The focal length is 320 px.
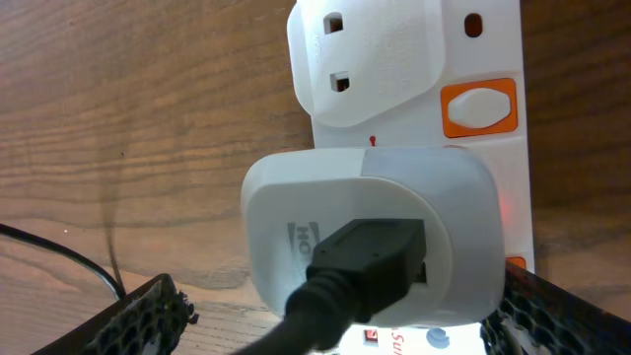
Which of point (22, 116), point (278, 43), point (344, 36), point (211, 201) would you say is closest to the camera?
point (344, 36)

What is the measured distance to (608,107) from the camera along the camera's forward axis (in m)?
0.10

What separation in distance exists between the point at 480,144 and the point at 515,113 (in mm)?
12

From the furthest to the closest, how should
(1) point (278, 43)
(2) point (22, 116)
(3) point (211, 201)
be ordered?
1. (2) point (22, 116)
2. (3) point (211, 201)
3. (1) point (278, 43)

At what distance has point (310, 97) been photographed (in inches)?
4.10

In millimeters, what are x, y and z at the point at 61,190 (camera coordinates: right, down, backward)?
(-169, 10, -213)

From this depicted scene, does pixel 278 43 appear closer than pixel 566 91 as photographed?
No

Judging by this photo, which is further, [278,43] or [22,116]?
[22,116]

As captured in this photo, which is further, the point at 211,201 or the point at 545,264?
the point at 211,201

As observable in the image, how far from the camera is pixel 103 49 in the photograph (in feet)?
0.60

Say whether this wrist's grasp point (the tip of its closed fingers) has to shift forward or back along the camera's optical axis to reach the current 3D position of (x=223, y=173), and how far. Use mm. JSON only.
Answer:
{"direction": "forward", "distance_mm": 68}

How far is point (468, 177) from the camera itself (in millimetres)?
69

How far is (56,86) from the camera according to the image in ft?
0.66

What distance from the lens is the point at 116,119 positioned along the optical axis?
0.18m

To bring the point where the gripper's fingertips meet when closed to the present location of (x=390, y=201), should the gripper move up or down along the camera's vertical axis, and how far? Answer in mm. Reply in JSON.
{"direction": "up", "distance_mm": 29}

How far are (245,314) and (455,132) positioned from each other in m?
0.14

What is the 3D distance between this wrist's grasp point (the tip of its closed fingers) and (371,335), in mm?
38

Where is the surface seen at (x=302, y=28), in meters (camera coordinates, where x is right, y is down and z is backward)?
(-0.003, -0.047, -0.102)

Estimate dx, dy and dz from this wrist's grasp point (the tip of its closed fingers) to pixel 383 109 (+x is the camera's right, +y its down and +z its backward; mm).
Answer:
(21, -55, -2)

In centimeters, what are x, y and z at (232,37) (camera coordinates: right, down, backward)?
(-3.8, -6.5, -15.0)

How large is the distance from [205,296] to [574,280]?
6.64 inches

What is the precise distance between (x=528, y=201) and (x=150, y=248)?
190 millimetres

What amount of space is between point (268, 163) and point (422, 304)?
5.0 cm

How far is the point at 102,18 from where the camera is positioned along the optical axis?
7.03 inches

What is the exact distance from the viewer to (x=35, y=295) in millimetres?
241

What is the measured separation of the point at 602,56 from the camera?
101mm

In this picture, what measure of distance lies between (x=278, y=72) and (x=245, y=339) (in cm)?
13.9
